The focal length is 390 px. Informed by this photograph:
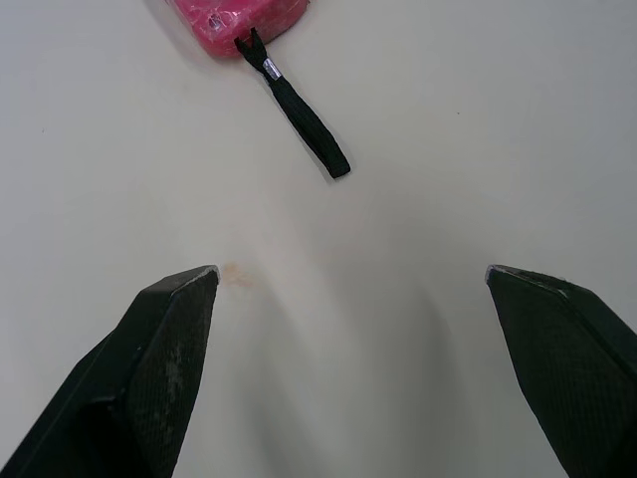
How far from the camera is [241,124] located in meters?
0.154

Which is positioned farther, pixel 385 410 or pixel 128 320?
pixel 385 410

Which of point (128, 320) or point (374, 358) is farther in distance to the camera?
point (374, 358)

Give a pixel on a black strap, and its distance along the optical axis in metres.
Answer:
(299,116), 0.147 metres

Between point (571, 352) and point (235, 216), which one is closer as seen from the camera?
point (571, 352)

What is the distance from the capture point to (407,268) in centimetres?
13.5

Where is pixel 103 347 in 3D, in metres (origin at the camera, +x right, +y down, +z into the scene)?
(-0.034, 0.017, 0.062)

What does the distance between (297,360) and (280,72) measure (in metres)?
0.109

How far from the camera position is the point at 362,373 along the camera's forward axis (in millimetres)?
129

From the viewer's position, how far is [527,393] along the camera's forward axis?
3.22 inches

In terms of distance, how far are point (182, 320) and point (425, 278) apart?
0.278 feet

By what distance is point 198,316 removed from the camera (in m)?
0.086

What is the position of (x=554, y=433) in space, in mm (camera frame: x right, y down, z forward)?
(44, 37, 72)

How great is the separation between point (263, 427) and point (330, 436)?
22 mm

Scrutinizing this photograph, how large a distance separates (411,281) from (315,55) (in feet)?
0.321

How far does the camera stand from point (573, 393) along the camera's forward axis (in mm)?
67

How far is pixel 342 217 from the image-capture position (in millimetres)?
142

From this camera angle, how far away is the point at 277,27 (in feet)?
0.506
